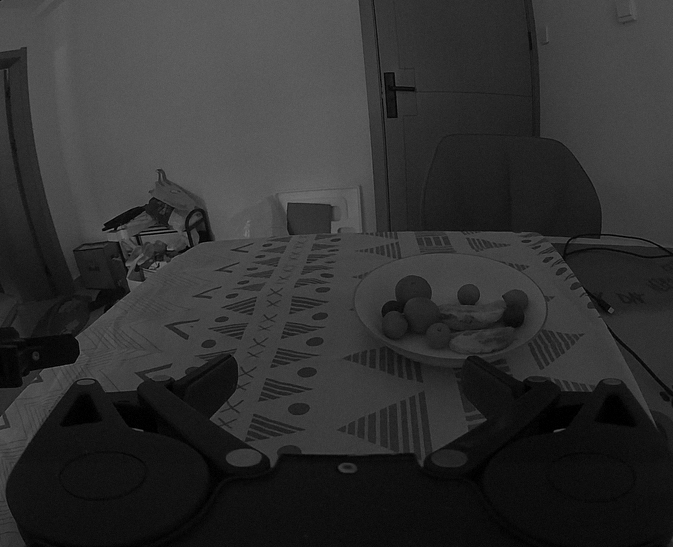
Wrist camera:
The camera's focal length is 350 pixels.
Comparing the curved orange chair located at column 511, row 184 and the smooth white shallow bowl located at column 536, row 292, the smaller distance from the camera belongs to the smooth white shallow bowl.
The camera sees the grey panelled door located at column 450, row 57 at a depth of 55.5 inches.
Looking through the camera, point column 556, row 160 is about 28.8 inches away.
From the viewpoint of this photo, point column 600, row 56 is 30.9 inches away.
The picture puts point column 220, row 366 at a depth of 4.5 inches.
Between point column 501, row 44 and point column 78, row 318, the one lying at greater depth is point column 78, row 318.
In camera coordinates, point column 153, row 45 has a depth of 61.0 inches.
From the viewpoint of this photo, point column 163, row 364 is 14.0 inches away.
